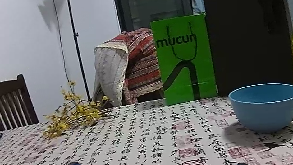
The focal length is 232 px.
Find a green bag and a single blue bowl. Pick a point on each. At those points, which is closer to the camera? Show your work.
Green bag: pixel (185, 59), depth: about 71.0 cm
Single blue bowl: pixel (266, 107), depth: about 35.9 cm
Compare the depths: 35.9 < 71.0
Closer: single blue bowl
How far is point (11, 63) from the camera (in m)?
1.238
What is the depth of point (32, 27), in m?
1.534
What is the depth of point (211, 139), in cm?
44.2
